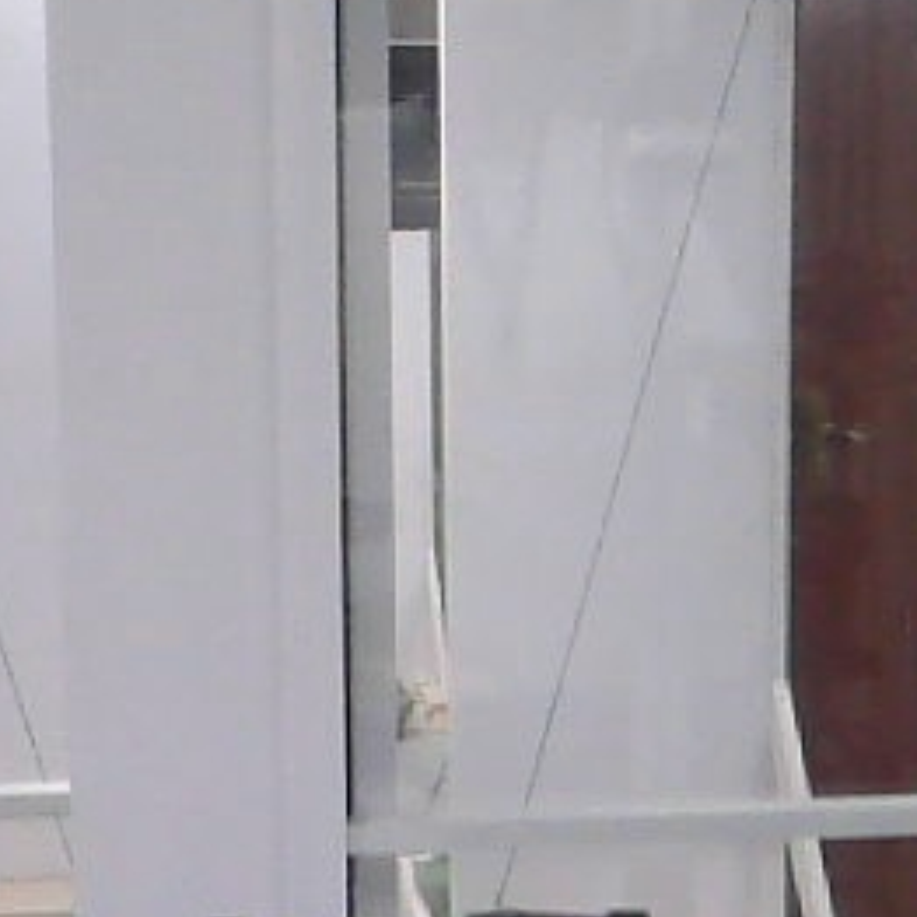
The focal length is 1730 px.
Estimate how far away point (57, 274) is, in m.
0.492
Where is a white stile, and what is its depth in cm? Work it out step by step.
Location: (190, 428)
Edges: (64, 465), (341, 458)
Size in pixels = √((341 − 64)² + (465 − 458)²) = 277 px
Real size ≈ 7.8 cm
Depth = focal length × real size / size in pixels = 1730 × 7.8 / 277 = 48.7 cm
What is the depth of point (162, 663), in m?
0.474
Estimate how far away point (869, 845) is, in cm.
51.6
